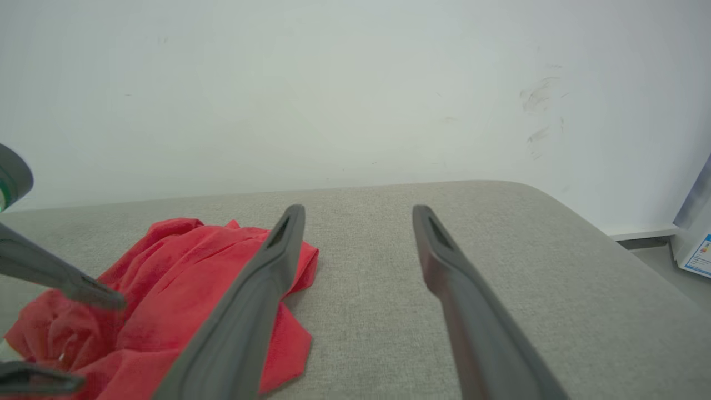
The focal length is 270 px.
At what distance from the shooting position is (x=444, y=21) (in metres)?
0.484

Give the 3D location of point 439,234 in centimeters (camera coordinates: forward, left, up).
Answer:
(9.0, -2.8, -1.2)

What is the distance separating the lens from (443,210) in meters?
0.371

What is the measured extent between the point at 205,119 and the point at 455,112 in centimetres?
51.4

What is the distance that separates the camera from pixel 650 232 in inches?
28.94

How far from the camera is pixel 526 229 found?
0.333 m

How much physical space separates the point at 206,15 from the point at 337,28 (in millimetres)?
233

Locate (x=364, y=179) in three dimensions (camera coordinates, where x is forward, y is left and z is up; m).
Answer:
(0.623, -0.024, 0.043)

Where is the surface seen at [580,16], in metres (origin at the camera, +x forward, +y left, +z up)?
(0.482, -0.426, 0.341)

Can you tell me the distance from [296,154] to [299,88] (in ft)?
0.446

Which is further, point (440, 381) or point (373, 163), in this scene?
point (373, 163)

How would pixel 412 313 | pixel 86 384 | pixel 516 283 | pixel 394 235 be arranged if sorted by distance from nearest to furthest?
pixel 86 384 < pixel 412 313 < pixel 516 283 < pixel 394 235

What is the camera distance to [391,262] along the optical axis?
0.919 feet

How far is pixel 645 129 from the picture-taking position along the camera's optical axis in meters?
0.590

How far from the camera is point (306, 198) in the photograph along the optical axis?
0.423 metres

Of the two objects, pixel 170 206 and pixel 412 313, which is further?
pixel 170 206

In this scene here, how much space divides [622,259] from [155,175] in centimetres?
81.6

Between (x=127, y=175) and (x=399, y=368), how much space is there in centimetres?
70.4

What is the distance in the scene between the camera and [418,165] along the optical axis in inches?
24.16

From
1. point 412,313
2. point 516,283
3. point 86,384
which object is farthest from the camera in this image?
point 516,283

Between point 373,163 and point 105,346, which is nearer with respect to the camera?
point 105,346

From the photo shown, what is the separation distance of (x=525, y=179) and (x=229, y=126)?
679mm

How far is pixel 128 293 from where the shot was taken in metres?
0.175
